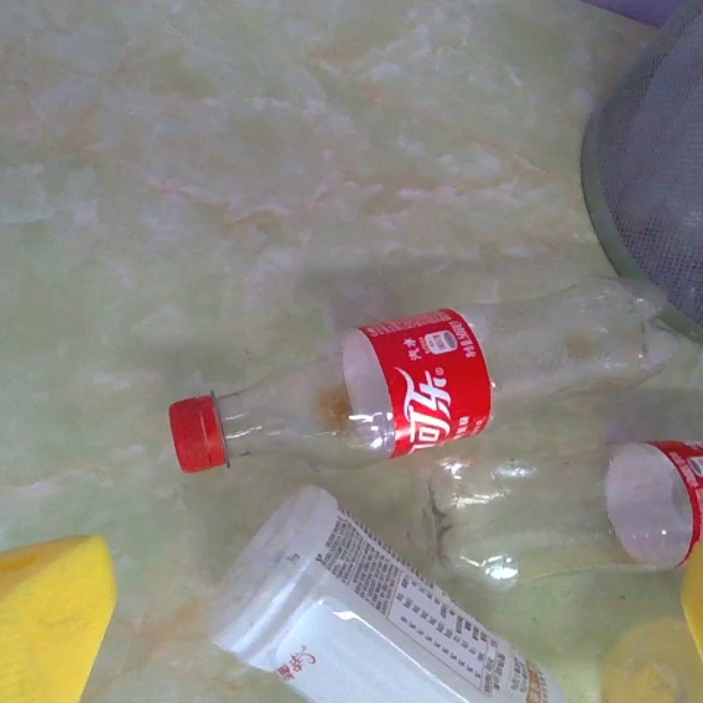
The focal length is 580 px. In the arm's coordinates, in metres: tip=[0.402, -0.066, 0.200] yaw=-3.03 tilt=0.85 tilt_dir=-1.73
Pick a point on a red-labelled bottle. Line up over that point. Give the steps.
Red-labelled bottle: pixel (422, 382)
Where the gripper would land: (299, 527)
Gap right in the image ≈ 0.047 m
Gap up in the image ≈ 0.057 m
Image right, in the arm's axes = (cos(yaw), sin(yaw)) = (cos(-3.03), sin(-3.03)) = (-0.994, -0.111)
Image up, in the arm's axes = (-sin(yaw), cos(yaw)) = (0.111, -0.994)
Move = gap right × image right + gap up × image up = 0.047 × (-0.994, -0.111) + 0.057 × (0.111, -0.994) = (-0.040, -0.062) m
New position = tip + move = (0.402, -0.066) + (-0.040, -0.062) = (0.362, -0.128) m
Distance to move = √((-0.040)² + (-0.062)²) = 0.074 m
Lined up to begin with (within 0.02 m)? 0.074 ≥ 0.02, so no
